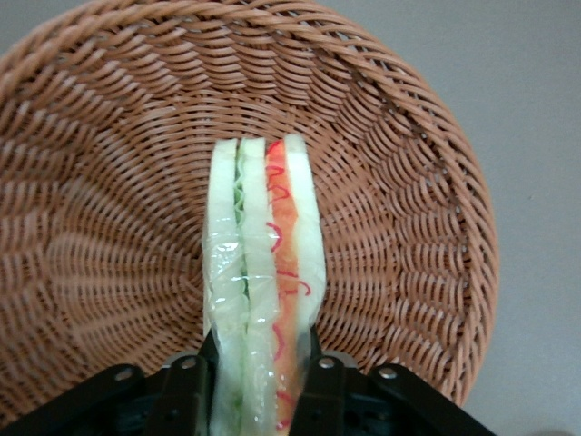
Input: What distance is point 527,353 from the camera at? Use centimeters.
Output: Approximately 25.2 cm.
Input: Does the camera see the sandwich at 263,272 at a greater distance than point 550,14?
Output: No.
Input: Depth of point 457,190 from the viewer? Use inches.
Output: That's 6.8 in.
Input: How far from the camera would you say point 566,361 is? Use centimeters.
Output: Approximately 25.4 cm.
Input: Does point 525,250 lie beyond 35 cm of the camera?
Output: No.
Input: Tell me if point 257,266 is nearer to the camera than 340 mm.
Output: Yes.
